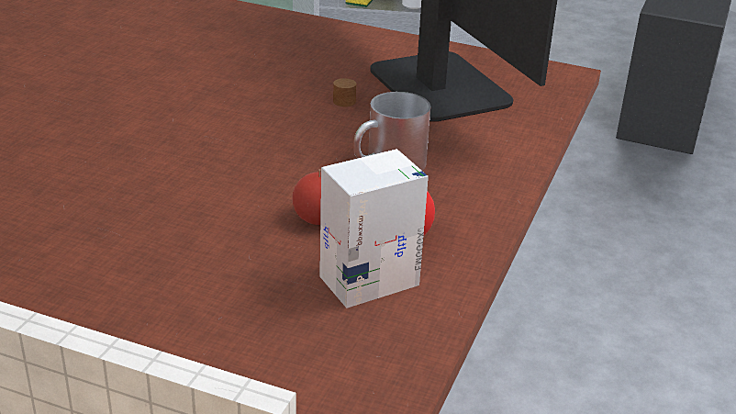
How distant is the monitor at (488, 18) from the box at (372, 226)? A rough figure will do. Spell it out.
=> Fifty centimetres.
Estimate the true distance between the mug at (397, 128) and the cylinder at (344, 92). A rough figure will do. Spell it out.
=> Twenty-three centimetres.
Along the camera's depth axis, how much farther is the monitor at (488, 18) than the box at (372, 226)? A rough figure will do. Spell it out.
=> Thirty-six centimetres.
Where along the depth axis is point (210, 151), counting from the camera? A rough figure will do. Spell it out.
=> One hundred forty-five centimetres.
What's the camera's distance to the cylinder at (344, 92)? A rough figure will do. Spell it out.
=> One hundred fifty-seven centimetres.
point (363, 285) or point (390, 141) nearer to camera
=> Point (363, 285).
